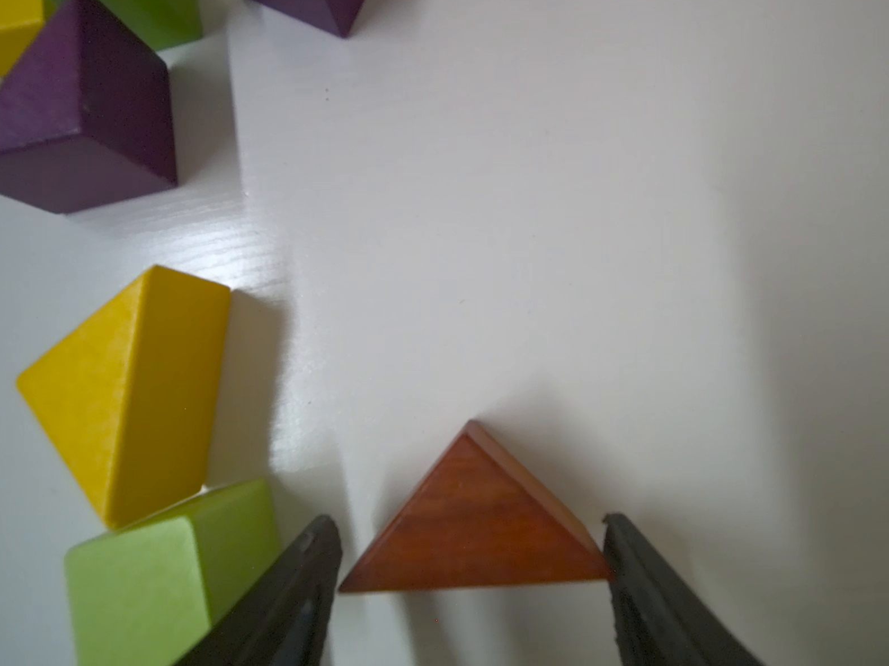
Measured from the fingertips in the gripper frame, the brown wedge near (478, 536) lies 0.1 inches right, 0.4 inches up and 0.2 inches back.
